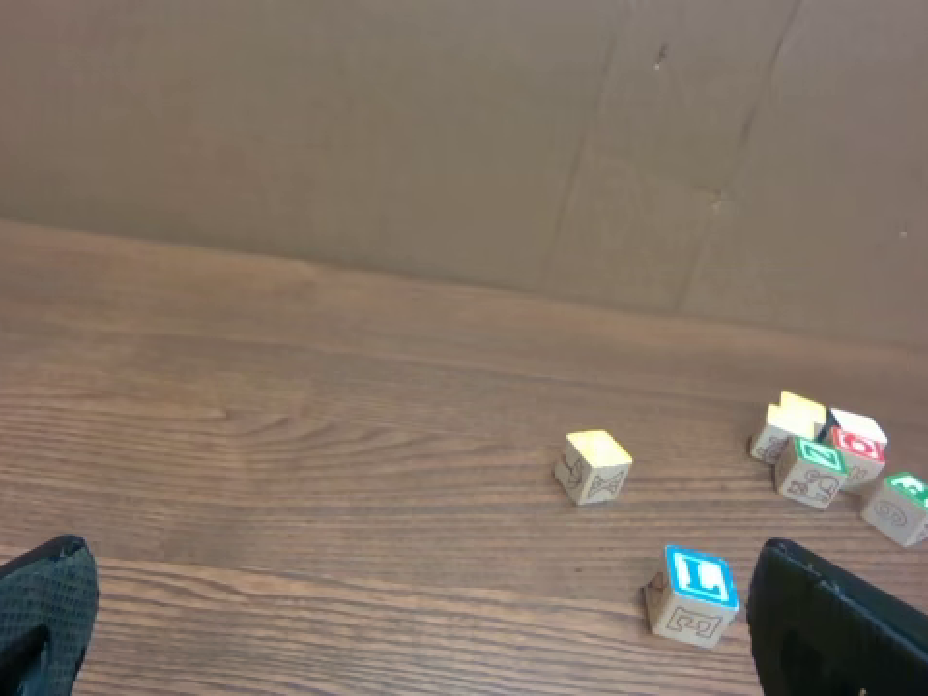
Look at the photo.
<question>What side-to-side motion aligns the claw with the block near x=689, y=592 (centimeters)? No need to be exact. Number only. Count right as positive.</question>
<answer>13</answer>
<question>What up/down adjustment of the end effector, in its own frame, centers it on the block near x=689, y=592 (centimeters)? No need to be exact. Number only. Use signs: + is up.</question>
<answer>-15</answer>
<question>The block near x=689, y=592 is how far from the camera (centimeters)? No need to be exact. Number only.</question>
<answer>29</answer>
